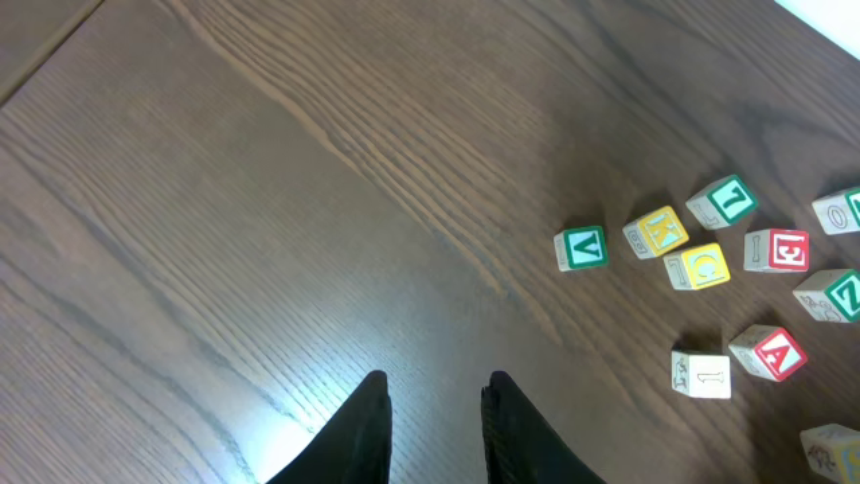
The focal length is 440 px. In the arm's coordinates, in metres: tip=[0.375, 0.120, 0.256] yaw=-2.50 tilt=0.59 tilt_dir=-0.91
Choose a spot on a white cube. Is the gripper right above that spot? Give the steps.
White cube: pixel (700, 370)
Spot straight below the gripper: (434, 327)
Gap right in the picture ~ 0.195 m
Gap up in the picture ~ -0.027 m
Picture right, in the arm's axes = (cos(yaw), sin(yaw)) = (cos(-2.50), sin(-2.50)) = (-0.801, -0.598)
Picture up, in the arm's axes = (-sin(yaw), cos(yaw)) = (0.598, -0.801)
Move = gap right * picture right + gap up * picture up = 0.195 * (-0.801, -0.598) + (-0.027) * (0.598, -0.801) = (-0.172, -0.095) m
Goal = tip + move = (0.375, 0.120) + (-0.172, -0.095) = (0.203, 0.025) m
Distance to move = sqrt((-0.172)**2 + (-0.095)**2) = 0.196 m
Lined up (within 0.02 m)? 0.196 >= 0.02, so no
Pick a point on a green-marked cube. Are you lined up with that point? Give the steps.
Green-marked cube: pixel (581, 242)
Spot straight below the gripper: (434, 327)
Gap right in the picture ~ 0.110 m
Gap up in the picture ~ 0.066 m
Picture right, in the arm's axes = (cos(yaw), sin(yaw)) = (cos(-2.50), sin(-2.50)) = (-0.801, -0.598)
Picture up, in the arm's axes = (-sin(yaw), cos(yaw)) = (0.598, -0.801)
Move = gap right * picture right + gap up * picture up = 0.110 * (-0.801, -0.598) + 0.066 * (0.598, -0.801) = (-0.049, -0.119) m
Goal = tip + move = (0.375, 0.120) + (-0.049, -0.119) = (0.326, 0.001) m
Distance to move = sqrt((-0.049)**2 + (-0.119)**2) = 0.129 m
Lined up (within 0.02 m)? 0.129 >= 0.02, so no
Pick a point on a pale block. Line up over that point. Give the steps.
Pale block: pixel (837, 207)
Spot straight below the gripper: (434, 327)
Gap right in the picture ~ 0.315 m
Gap up in the picture ~ 0.096 m
Picture right, in the arm's axes = (cos(yaw), sin(yaw)) = (cos(-2.50), sin(-2.50)) = (-0.801, -0.598)
Picture up, in the arm's axes = (-sin(yaw), cos(yaw)) = (0.598, -0.801)
Move = gap right * picture right + gap up * picture up = 0.315 * (-0.801, -0.598) + 0.096 * (0.598, -0.801) = (-0.195, -0.265) m
Goal = tip + move = (0.375, 0.120) + (-0.195, -0.265) = (0.180, -0.145) m
Distance to move = sqrt((-0.195)**2 + (-0.265)**2) = 0.329 m
Already lined up (within 0.02 m)? 0.329 >= 0.02, so no
